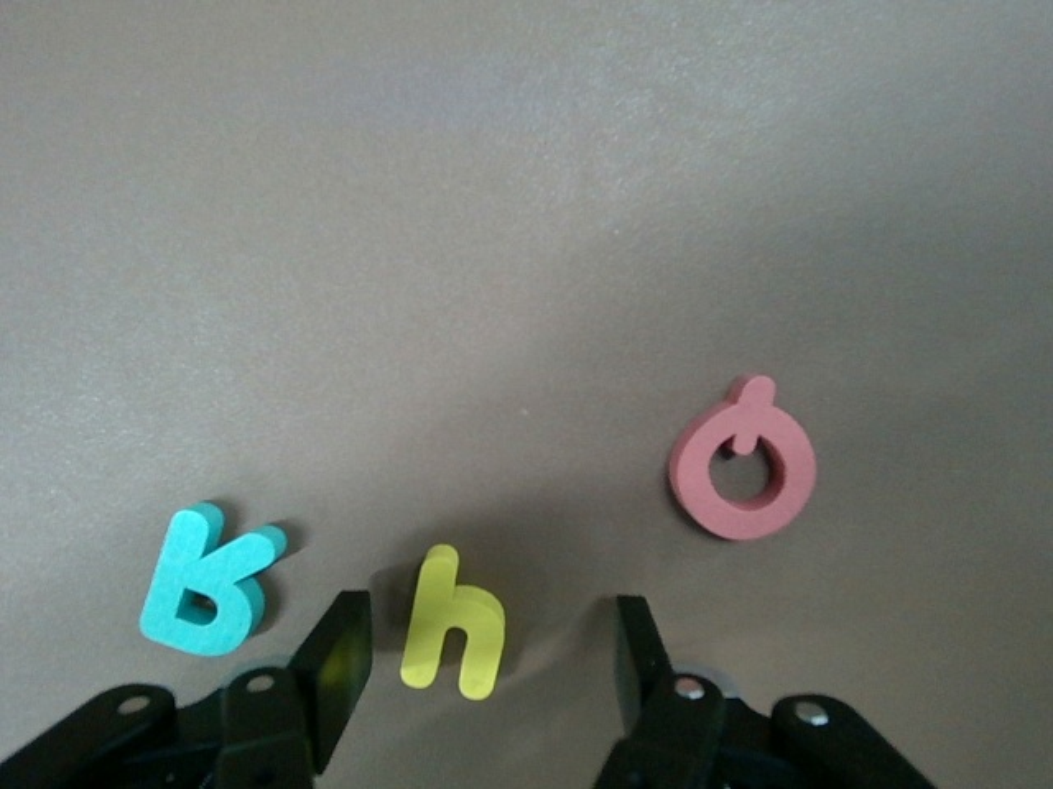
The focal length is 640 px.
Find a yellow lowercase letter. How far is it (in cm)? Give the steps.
Position in the image: (454, 622)
Endpoints: (412, 613), (505, 632)
Size in pixels = sqrt((505 - 412)^2 + (632 - 613)^2) = 95 px
Real size: about 2.3 cm
Depth = focal length * real size / size in pixels = 640 * 2.3 / 95 = 15.5 cm
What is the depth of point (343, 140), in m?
0.15
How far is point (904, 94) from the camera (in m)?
0.15
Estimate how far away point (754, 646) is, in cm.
16.1
